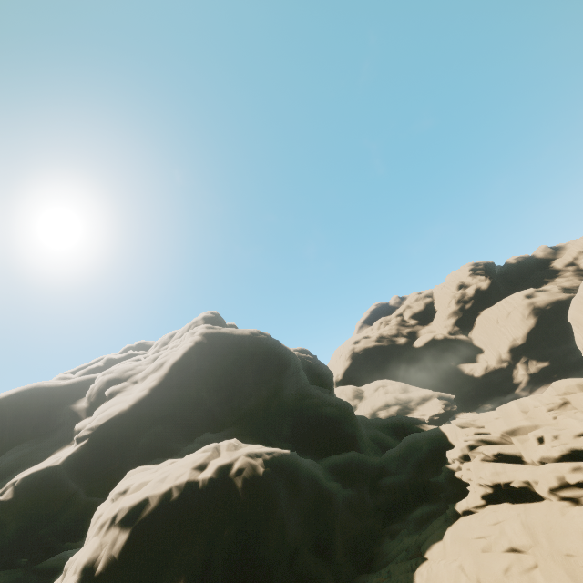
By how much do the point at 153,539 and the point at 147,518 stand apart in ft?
2.87

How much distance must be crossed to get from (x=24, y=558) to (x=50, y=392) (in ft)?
61.9

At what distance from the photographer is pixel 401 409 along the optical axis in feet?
238

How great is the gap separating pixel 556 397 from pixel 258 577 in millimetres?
14857

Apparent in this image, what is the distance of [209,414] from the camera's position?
985 inches

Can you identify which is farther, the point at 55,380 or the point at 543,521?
the point at 55,380

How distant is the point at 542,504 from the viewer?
9945 mm

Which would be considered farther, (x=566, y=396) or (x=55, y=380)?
(x=55, y=380)

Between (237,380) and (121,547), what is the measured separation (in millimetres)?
16700

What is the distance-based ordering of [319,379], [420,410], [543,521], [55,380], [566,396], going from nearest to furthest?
[543,521]
[566,396]
[55,380]
[319,379]
[420,410]

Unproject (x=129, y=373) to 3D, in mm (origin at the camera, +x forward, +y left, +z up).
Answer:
(29500, 16363, -8251)

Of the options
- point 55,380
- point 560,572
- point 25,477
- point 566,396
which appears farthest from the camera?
point 55,380

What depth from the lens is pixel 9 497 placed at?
55.6 ft

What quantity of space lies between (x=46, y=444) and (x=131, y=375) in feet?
25.6

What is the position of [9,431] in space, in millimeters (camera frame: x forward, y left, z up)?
(27734, 26824, -13304)

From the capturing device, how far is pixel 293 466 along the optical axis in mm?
14734

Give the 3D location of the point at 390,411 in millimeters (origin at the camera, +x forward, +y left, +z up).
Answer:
(72875, -24709, -29947)

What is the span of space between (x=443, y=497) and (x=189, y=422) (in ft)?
60.0

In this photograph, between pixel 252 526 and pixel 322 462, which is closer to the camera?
pixel 252 526

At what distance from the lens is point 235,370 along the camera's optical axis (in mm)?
27797

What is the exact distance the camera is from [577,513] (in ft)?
27.9

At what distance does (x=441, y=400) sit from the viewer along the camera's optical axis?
228ft

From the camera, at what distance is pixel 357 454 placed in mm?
21000
